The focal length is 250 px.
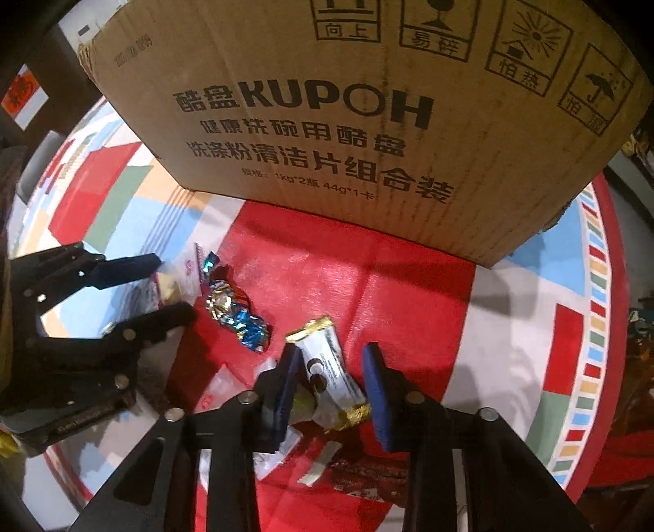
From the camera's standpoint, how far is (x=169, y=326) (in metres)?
0.122

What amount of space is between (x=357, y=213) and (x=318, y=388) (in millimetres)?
92

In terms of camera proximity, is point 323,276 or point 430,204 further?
point 323,276

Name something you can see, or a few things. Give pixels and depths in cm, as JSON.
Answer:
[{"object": "white bar", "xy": [329, 368], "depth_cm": 11.7}, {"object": "red wrapper", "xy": [364, 475], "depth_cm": 9.4}, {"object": "cardboard box", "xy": [368, 115], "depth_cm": 6.6}]

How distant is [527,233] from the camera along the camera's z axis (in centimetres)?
8.5

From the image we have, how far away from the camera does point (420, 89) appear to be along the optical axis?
50 millimetres

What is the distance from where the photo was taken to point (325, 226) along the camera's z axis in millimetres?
152

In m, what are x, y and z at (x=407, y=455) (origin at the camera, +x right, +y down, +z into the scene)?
(0.041, 0.093, 0.107)

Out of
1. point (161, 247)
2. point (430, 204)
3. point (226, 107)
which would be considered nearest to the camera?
point (226, 107)

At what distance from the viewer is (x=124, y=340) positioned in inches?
3.57

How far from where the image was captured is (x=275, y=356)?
0.433 feet

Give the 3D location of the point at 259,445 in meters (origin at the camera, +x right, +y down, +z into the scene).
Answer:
(-0.022, 0.049, 0.062)

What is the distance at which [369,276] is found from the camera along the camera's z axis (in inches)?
5.51

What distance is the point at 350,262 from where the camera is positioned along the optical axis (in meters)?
0.144

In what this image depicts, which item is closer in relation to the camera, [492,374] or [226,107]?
[226,107]

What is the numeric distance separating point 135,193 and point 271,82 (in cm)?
22.2

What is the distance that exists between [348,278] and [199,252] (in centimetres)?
10.1

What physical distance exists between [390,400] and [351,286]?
0.241 ft
